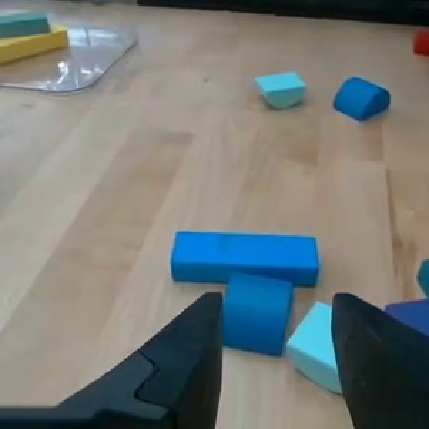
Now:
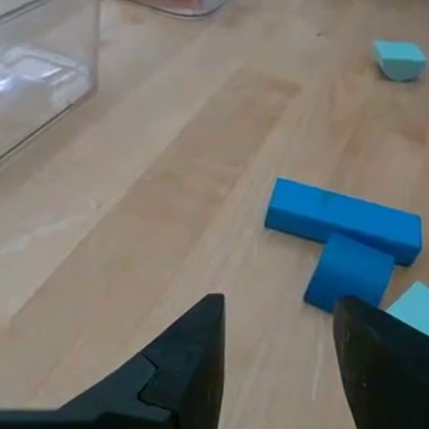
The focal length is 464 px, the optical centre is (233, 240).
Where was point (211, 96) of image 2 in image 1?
[109, 164]
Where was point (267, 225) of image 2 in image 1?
[175, 279]
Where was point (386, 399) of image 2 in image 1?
on the gripper
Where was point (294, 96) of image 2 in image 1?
[188, 145]
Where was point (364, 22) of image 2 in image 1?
[247, 59]
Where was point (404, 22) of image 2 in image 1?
[284, 51]
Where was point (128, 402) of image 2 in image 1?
on the gripper
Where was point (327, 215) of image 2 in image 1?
[227, 258]
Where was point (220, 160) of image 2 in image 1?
[124, 225]
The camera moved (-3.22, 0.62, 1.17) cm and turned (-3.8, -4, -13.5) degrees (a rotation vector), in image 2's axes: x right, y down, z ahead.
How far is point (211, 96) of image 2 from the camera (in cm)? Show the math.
Match in image 1: (109, 164)
Lens distortion: small
Without the rotation = (109, 164) rotated by (3.8, 4, 13.5) degrees = (166, 110)
Disparity in x = 166 − 211 = -45 px
Pixels from centre = 166 − 233 = -67 px
Depth = (focal length × move right − pixels from centre × move ahead) / disparity = (464 × (-3.22) − (-67) × 1.17) / (-45) = (-1494.08 − (-78.39)) / (-45) = -1415.69 / (-45) = 31.5 cm
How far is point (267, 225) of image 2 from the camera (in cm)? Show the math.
Match in image 1: (175, 279)
Lens distortion: small
Without the rotation = (175, 279) rotated by (3.8, 4, 13.5) degrees = (204, 238)
Disparity in x = 204 − 267 = -63 px
Pixels from centre = 204 − 233 = -29 px
Depth = (focal length × move right − pixels from centre × move ahead) / disparity = (464 × (-3.22) − (-29) × 1.17) / (-63) = (-1494.08 − (-33.93)) / (-63) = -1460.15 / (-63) = 23.2 cm
